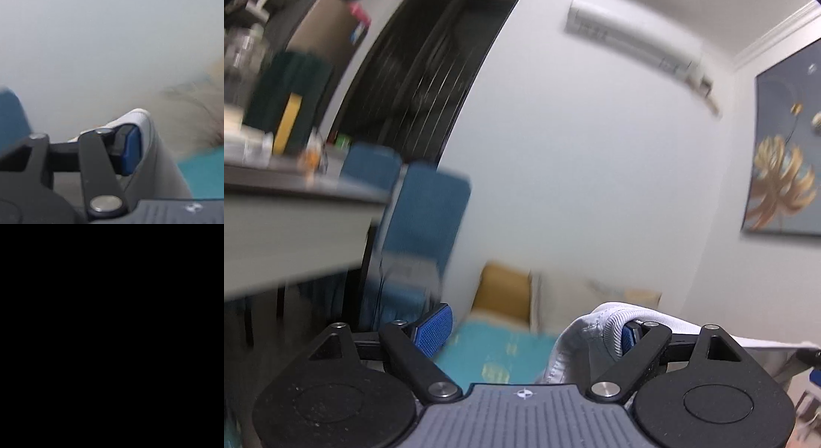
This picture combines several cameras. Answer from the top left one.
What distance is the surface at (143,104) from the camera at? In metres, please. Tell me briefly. From the lens, the surface at (143,104) is about 1.251 metres away.
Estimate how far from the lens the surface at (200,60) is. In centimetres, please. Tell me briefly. From where the picture was taken, the surface at (200,60) is about 128.8 centimetres away.
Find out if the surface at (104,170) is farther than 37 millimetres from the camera yes
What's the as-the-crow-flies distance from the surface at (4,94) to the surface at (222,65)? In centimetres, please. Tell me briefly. Taking depth into account, the surface at (4,94) and the surface at (222,65) are 102.0 centimetres apart.
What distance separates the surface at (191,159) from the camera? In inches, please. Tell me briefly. From where the picture was taken, the surface at (191,159) is about 40.7 inches away.
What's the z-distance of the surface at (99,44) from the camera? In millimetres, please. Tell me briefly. The distance from the camera to the surface at (99,44) is 1331 millimetres.
